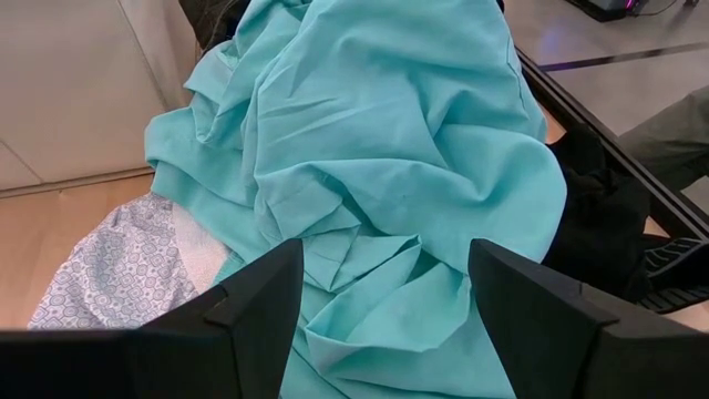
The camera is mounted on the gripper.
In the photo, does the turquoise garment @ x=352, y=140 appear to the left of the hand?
yes
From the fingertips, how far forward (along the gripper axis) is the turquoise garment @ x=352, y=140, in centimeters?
about 11.9 cm
